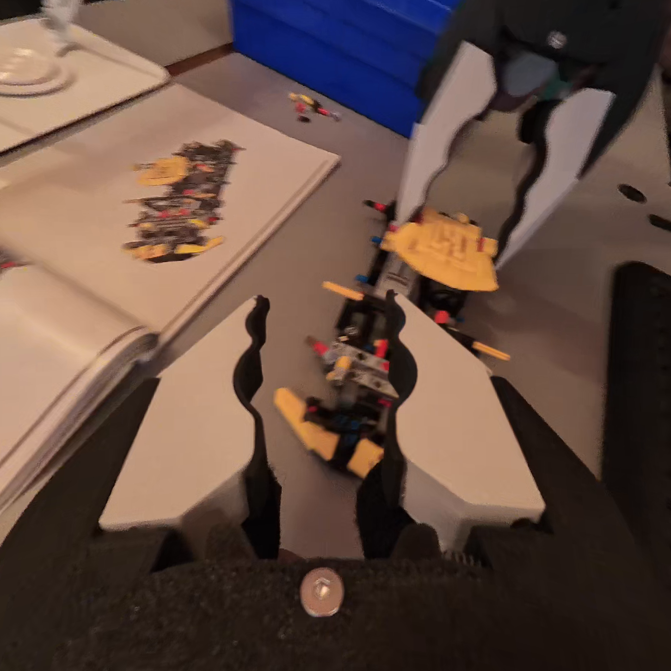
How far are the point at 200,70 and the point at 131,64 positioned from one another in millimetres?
70

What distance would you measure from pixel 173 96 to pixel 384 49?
0.218m

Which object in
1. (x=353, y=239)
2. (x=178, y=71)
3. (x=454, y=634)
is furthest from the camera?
(x=178, y=71)

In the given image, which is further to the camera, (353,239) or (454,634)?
(353,239)

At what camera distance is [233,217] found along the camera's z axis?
29.5cm

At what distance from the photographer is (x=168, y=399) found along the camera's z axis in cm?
8.5

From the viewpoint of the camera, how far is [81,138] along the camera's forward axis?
307mm

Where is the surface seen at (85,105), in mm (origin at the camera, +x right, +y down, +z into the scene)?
(-227, -208, 331)

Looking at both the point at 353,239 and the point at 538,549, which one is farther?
the point at 353,239

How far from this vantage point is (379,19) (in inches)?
14.03

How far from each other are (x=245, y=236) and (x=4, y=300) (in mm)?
153

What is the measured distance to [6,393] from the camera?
17.6cm

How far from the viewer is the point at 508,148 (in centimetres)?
47.0

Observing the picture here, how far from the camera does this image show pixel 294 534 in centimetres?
18.6

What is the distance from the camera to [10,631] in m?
0.049

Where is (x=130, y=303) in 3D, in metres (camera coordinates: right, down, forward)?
(-0.130, -0.021, 0.232)

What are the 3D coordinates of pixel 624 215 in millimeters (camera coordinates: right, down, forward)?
(334, -140, 436)

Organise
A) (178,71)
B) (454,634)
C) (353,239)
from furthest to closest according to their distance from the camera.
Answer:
(178,71), (353,239), (454,634)

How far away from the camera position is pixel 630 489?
22.3cm

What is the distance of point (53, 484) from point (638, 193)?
632mm

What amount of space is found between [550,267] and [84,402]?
380mm

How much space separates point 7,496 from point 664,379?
1.319 ft
